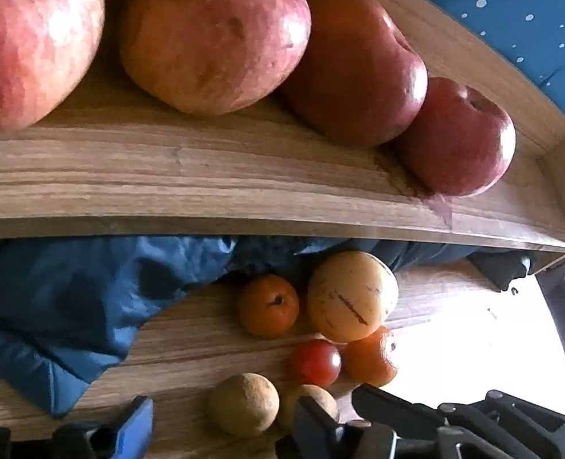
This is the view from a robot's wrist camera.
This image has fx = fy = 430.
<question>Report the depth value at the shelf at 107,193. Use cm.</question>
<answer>about 11.8 centimetres</answer>
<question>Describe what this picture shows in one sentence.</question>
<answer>Large reddish fruits sit on a wooden shelf, with smaller round orange, red and tan fruits and dark blue fabric on the wooden surface below, and black gripper parts along the bottom edge.</answer>
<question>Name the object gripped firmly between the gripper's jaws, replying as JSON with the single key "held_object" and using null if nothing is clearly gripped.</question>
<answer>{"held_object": null}</answer>
